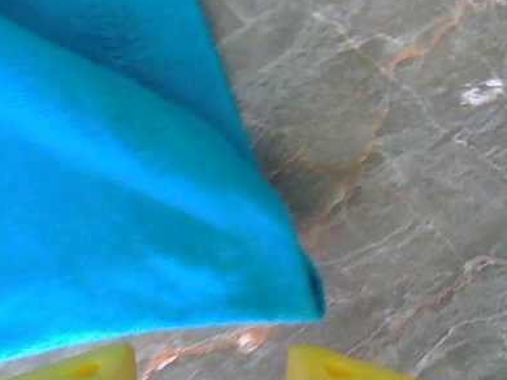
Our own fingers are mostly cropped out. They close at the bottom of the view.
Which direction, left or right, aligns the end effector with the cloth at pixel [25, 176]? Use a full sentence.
The lateral correction needed for the cloth is to the left.

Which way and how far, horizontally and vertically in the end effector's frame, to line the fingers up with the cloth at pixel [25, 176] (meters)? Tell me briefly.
Go 0.042 m left and 0.023 m up.

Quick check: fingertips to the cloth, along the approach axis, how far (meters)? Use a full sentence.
The approach-axis offset between the TCP and the cloth is 0.034 m.

